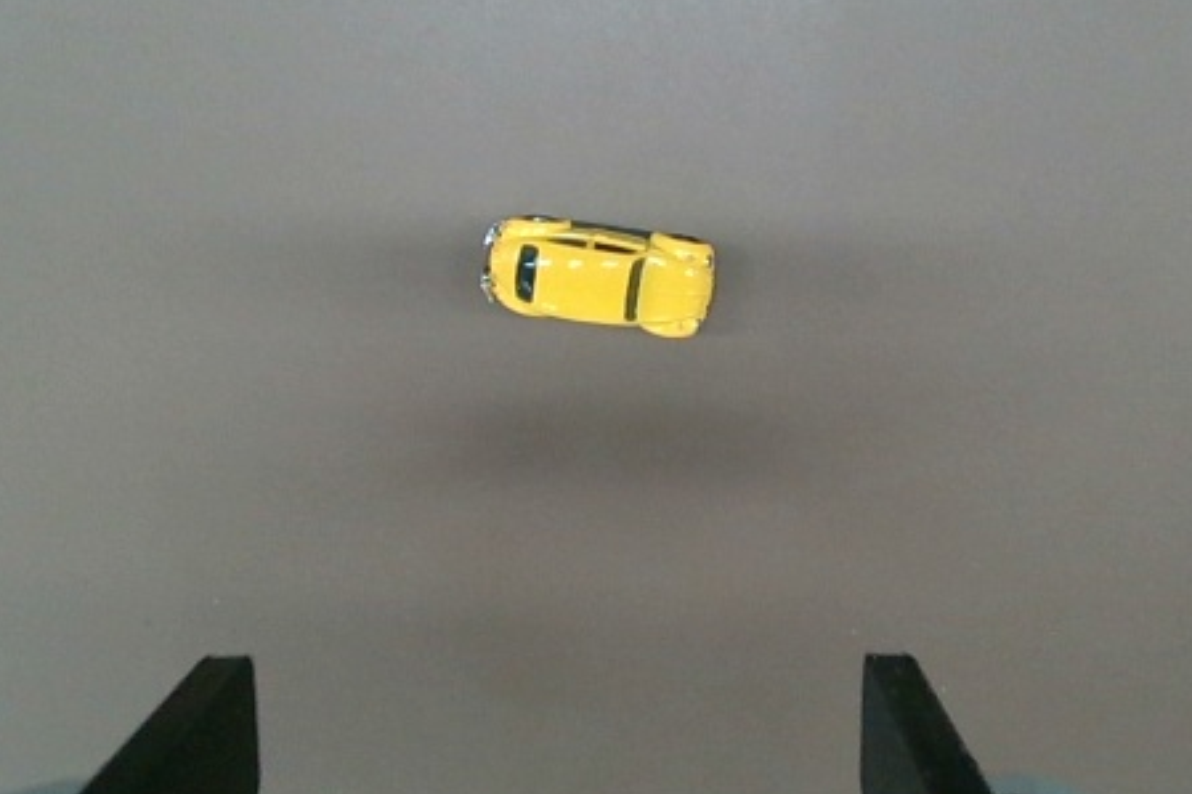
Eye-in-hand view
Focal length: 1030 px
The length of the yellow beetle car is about 4.1 inches.
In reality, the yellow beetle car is 1.8 inches wide.
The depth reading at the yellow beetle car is 18.3 inches.
